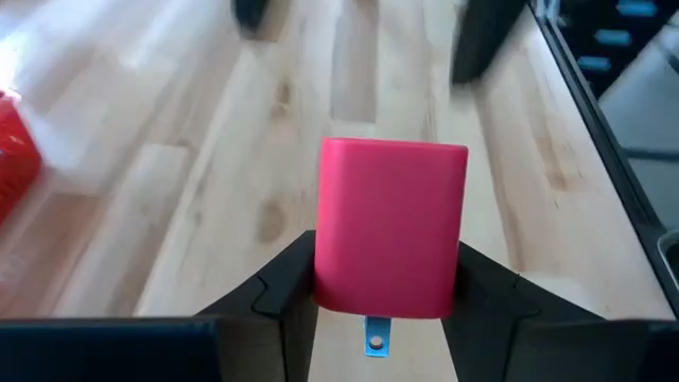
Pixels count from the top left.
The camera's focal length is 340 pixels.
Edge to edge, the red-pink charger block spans 3.1 cm.
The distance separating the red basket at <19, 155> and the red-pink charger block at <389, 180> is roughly 26.3 cm.
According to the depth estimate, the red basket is 21.9 cm from the camera.
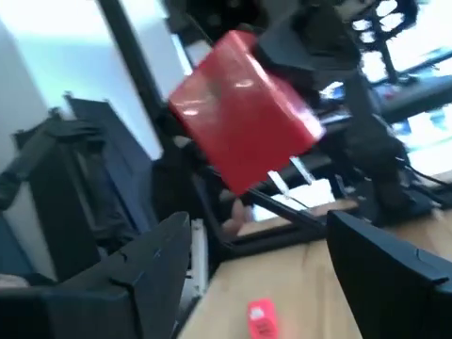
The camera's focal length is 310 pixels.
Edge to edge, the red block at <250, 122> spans 4.7 cm.
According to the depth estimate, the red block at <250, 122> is 12.7 cm from the camera.
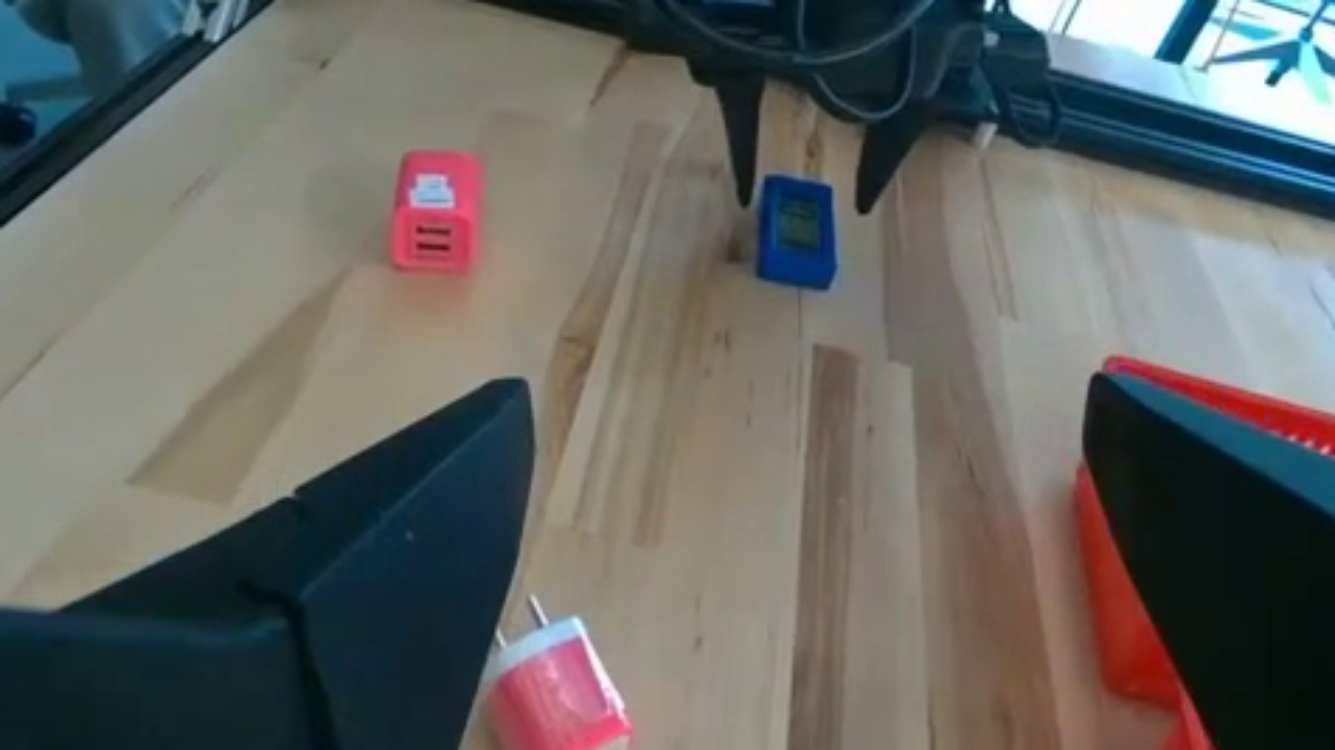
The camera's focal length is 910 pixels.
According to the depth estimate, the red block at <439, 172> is 37.4 cm from the camera.
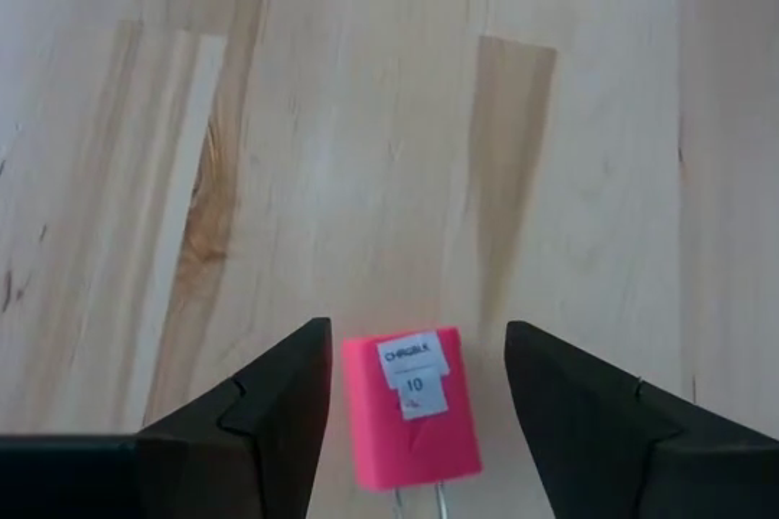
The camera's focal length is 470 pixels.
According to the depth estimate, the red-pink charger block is 11.8 cm from the camera.
